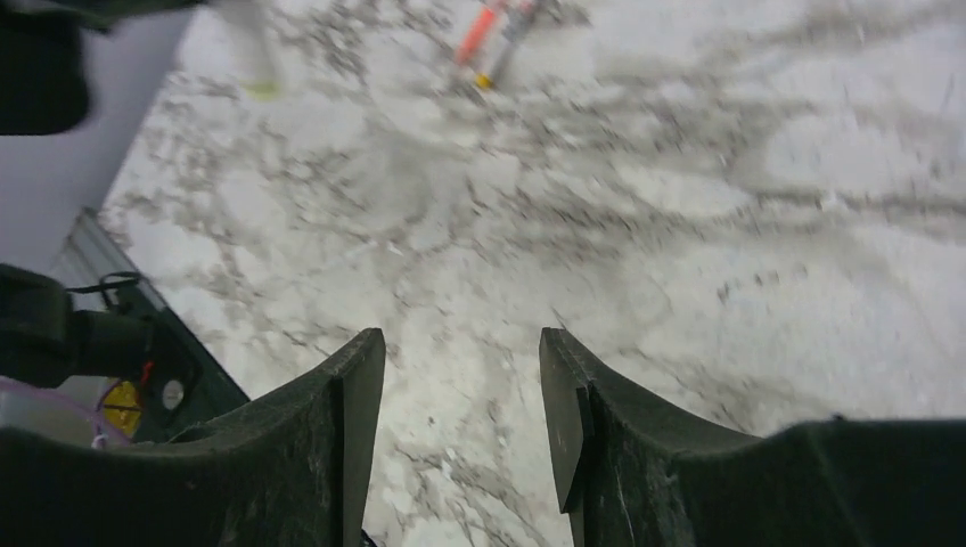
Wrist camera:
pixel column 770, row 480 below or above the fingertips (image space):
below
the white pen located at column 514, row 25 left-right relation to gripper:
right
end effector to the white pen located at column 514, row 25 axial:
0.289 metres
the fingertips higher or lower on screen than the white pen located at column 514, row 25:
lower
